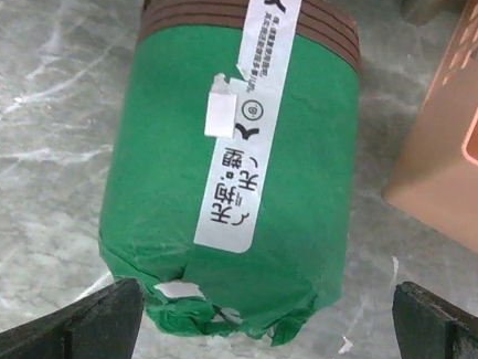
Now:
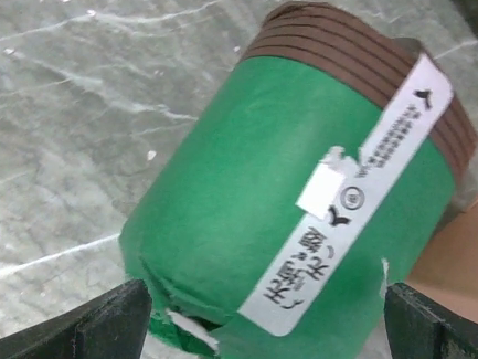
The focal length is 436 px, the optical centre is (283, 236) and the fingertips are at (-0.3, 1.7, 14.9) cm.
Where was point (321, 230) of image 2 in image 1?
[237, 147]
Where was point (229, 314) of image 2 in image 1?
[186, 249]
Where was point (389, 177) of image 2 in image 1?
[277, 80]
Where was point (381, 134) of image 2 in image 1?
[252, 48]
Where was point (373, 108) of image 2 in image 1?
[235, 31]
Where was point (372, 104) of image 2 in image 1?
[233, 28]
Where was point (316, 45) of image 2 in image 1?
[169, 10]
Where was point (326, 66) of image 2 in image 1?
[182, 20]
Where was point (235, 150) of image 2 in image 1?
[141, 120]
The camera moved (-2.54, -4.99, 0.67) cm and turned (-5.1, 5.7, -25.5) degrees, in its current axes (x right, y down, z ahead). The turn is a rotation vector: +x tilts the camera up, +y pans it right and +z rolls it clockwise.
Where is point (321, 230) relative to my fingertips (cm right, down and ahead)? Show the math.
Same point in image 1: (237, 147)
Lens distortion: small
Corrected for the turn = (237, 147) rotated by (5.1, -5.7, 25.5) degrees = (246, 84)
Shift in y = 84 - 230 = -146 px
Pixels from centre = 84 - 236 = -152 px
Depth = (focal length * move down - pixels from centre * move ahead) / shift = (436 * (-4.99) - (-152) * 0.67) / (-146) = (-2175.64 - (-101.84)) / (-146) = -2073.8 / (-146) = 14.2 cm
Right of the camera = (x - centre x) * depth / focal length = (321 - 283) * 14.2 / 436 = 1.2 cm
Down from the camera = (y - centre y) * depth / focal length = (230 - 236) * 14.2 / 436 = -0.2 cm
Offset = (right, down, depth) - fingertips = (1.2, -0.2, 14.2) - (-0.3, 1.7, 14.9) = (1.5, -1.9, -0.7) cm
Would closing now pinch that exact spot? maybe
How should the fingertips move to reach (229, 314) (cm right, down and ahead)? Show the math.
Same point in image 1: (186, 249)
Lens distortion: small
Corrected for the turn = (186, 249) rotated by (5.1, -5.7, 25.5) degrees = (153, 157)
Shift in y = 157 - 314 = -157 px
Pixels from centre = 157 - 236 = -79 px
Depth = (focal length * move down - pixels from centre * move ahead) / shift = (436 * (-4.99) - (-79) * 0.67) / (-157) = (-2175.64 - (-52.93)) / (-157) = -2122.71 / (-157) = 13.5 cm
Right of the camera = (x - centre x) * depth / focal length = (229 - 283) * 13.5 / 436 = -1.7 cm
Down from the camera = (y - centre y) * depth / focal length = (314 - 236) * 13.5 / 436 = 2.4 cm
Offset = (right, down, depth) - fingertips = (-1.7, 2.4, 13.5) - (-0.3, 1.7, 14.9) = (-1.4, 0.7, -1.4) cm
Would closing now pinch that exact spot? yes
